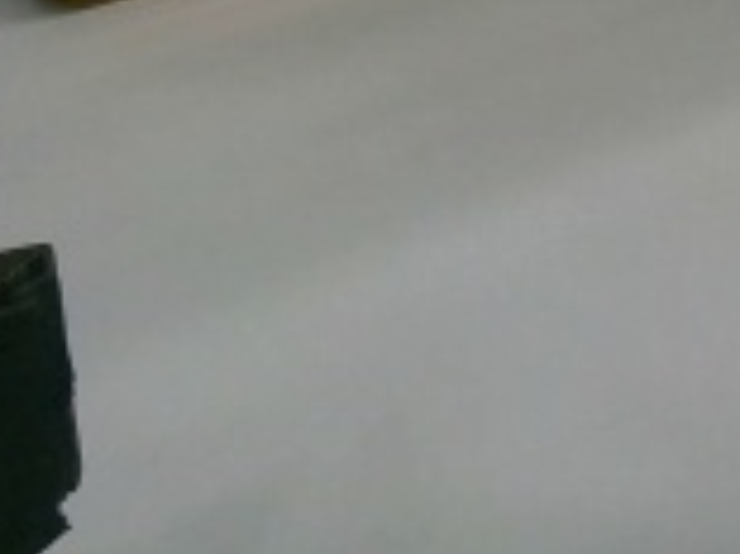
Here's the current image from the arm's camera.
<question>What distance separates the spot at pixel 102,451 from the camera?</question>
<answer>19.5 cm</answer>
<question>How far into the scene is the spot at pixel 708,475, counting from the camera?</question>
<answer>18.3 cm</answer>
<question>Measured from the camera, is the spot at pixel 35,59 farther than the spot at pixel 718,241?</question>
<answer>yes</answer>
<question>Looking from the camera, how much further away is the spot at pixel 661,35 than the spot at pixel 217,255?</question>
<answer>5.1 cm</answer>
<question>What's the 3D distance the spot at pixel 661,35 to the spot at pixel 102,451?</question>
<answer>18.3 cm</answer>
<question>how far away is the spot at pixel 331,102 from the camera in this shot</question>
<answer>26.3 cm</answer>
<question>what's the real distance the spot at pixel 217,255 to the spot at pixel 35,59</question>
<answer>9.2 cm</answer>
